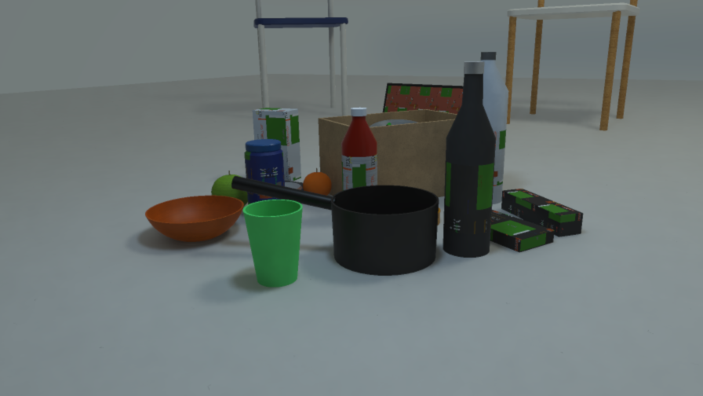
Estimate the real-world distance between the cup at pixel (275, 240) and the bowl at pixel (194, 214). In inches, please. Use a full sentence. Measured in 3D, the distance from the cup at pixel (275, 240) to the bowl at pixel (194, 214) is 14.3 inches.
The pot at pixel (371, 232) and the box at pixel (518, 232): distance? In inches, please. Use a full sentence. The Euclidean distance from the pot at pixel (371, 232) to the box at pixel (518, 232) measures 10.8 inches.
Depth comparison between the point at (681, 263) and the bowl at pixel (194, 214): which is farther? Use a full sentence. In terms of distance to the camera, between the point at (681, 263) and the bowl at pixel (194, 214) the larger belongs to the bowl at pixel (194, 214).
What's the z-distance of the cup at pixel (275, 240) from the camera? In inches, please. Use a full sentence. The distance between the lens and the cup at pixel (275, 240) is 28.3 inches.
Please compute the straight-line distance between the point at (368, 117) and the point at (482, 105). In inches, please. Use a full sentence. Taking depth into account, the point at (368, 117) and the point at (482, 105) are 19.5 inches apart.
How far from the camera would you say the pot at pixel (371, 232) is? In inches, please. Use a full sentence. Relative to the camera, the pot at pixel (371, 232) sits at a depth of 29.9 inches.
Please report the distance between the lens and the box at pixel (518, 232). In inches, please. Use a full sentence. Relative to the camera, the box at pixel (518, 232) sits at a depth of 34.5 inches.
